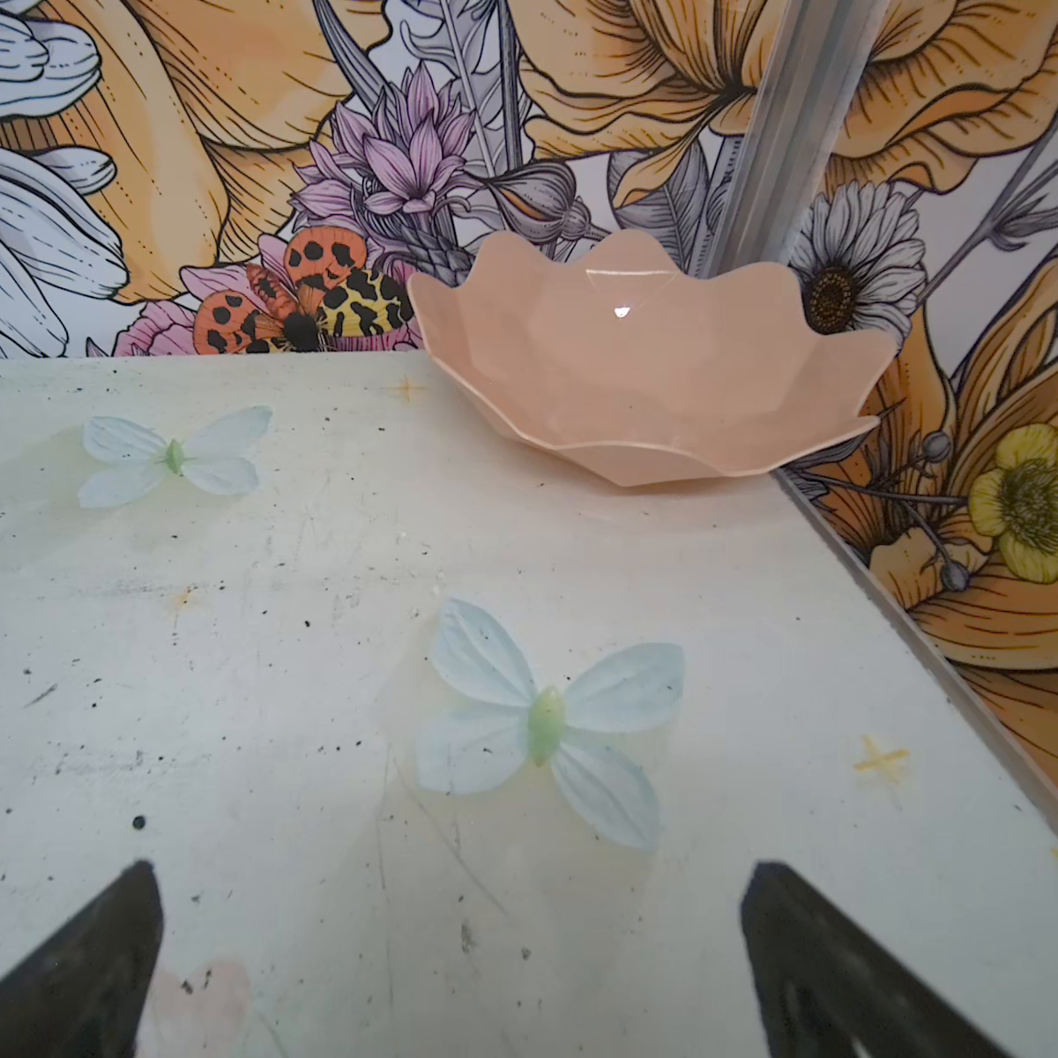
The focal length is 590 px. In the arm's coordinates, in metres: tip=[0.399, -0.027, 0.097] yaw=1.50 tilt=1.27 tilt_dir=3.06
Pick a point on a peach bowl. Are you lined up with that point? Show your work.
Peach bowl: at (662, 376)
Where the gripper would land, going straight down: (437, 1031)
Offset right in the image ≈ 0.144 m
Offset up in the image ≈ 0.321 m
Image right, in the arm's axes = (cos(yaw), sin(yaw)) = (cos(1.50), sin(1.50)) = (0.071, 0.997)
Image up, in the arm's axes = (-sin(yaw), cos(yaw)) = (-0.997, 0.071)
Move = offset right × image right + offset up × image up = 0.144 × (0.071, 0.997) + 0.321 × (-0.997, 0.071) = (-0.310, 0.166) m
Target = tip + move = (0.399, -0.027) + (-0.310, 0.166) = (0.089, 0.139) m
Length of the move = √((-0.310)² + 0.166²) = 0.352 m
Lined up (within 0.02 m)? 0.352 ≥ 0.02, so no
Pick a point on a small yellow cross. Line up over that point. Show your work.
Small yellow cross: at (880, 762)
Where the gripper would land, going straight down: (437, 1031)
Offset right in the image ≈ 0.163 m
Offset up in the image ≈ 0.074 m
Image right, in the arm's axes = (cos(yaw), sin(yaw)) = (cos(1.50), sin(1.50)) = (0.071, 0.997)
Image up, in the arm's axes = (-sin(yaw), cos(yaw)) = (-0.997, 0.071)
Move = offset right × image right + offset up × image up = 0.163 × (0.071, 0.997) + 0.074 × (-0.997, 0.071) = (-0.062, 0.168) m
Target = tip + move = (0.399, -0.027) + (-0.062, 0.168) = (0.337, 0.141) m
Length of the move = √((-0.062)² + 0.168²) = 0.179 m
Lined up already (within 0.02 m)? 0.179 ≥ 0.02, so no
